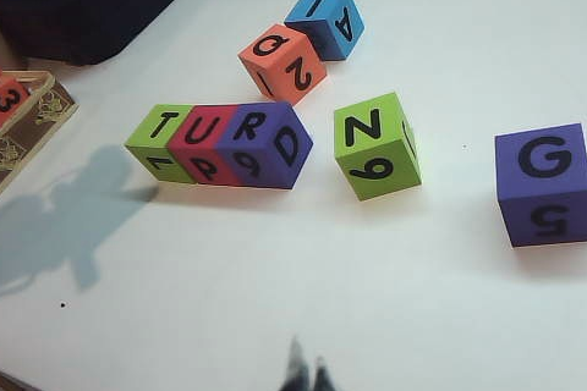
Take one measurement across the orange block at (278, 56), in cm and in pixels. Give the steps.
Real size ≈ 7.0 cm
Endpoints: (263, 33), (304, 94)
Size in the image = sqrt((304 - 263)^2 + (94 - 33)^2) = 73 px
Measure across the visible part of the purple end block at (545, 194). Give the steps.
Real size ≈ 6.9 cm
Endpoints: (537, 130), (551, 242)
Size in the image = sqrt((551 - 537)^2 + (242 - 130)^2) = 113 px
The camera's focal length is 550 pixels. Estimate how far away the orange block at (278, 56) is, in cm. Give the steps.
Depth = focal length * real size / size in the image = 550 * 7.0 / 73 = 52.7 cm
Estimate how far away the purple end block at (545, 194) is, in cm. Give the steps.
Depth = focal length * real size / size in the image = 550 * 6.9 / 113 = 33.6 cm
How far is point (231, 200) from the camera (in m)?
0.471
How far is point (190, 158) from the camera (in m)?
0.467
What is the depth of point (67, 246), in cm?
50.9
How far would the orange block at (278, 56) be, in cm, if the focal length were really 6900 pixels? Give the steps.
Depth = focal length * real size / size in the image = 6900 * 7.0 / 73 = 661.6 cm
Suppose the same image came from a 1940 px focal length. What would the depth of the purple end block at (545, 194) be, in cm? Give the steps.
Depth = focal length * real size / size in the image = 1940 * 6.9 / 113 = 118.5 cm
